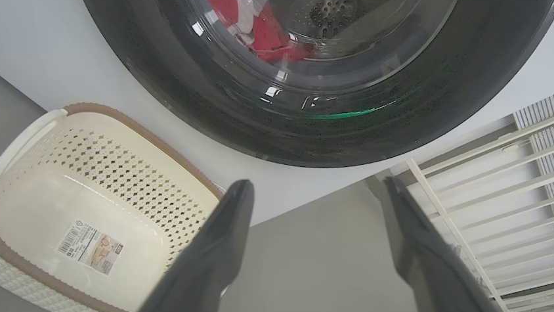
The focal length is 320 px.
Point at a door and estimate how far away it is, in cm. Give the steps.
Location: (159, 70)
Opposite edges: (104, 37), (543, 37)
Size in pixels = 543 - 104 = 439 px
Physical size ≈ 46.8 cm
Depth = focal length * physical size / size in pixels = 320 * 46.8 / 439 = 34.1 cm
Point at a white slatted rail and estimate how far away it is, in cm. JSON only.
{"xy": [535, 184], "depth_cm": 160.3}
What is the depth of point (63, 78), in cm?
43.2
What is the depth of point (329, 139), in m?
0.430
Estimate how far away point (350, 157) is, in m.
0.438
